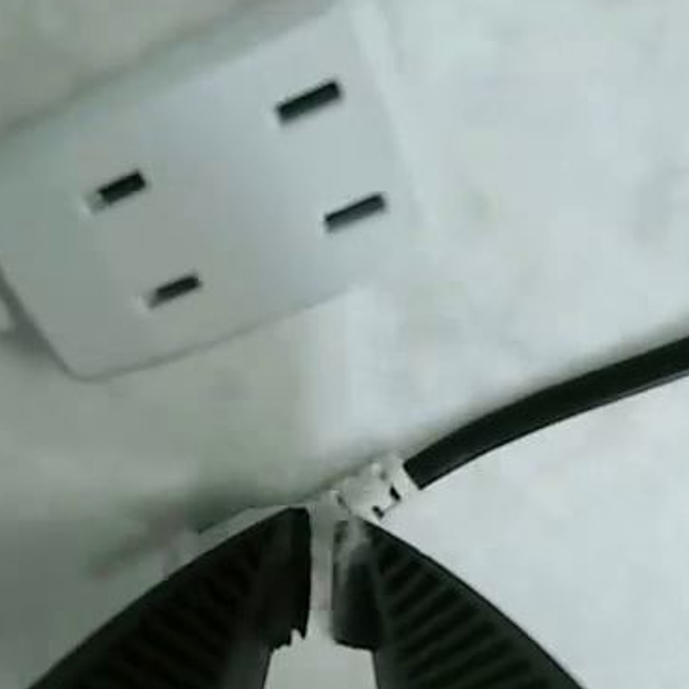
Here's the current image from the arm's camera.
Q1. Let's figure out how wide the white outlet socket at (191, 188) is.
A1. 33 mm

Q2. Give an estimate of the overall length of the white outlet socket at (191, 188).
A2. 54 mm

Q3. What's the z-distance of the plug lead at (684, 356) from the camera?
A3. 127 mm

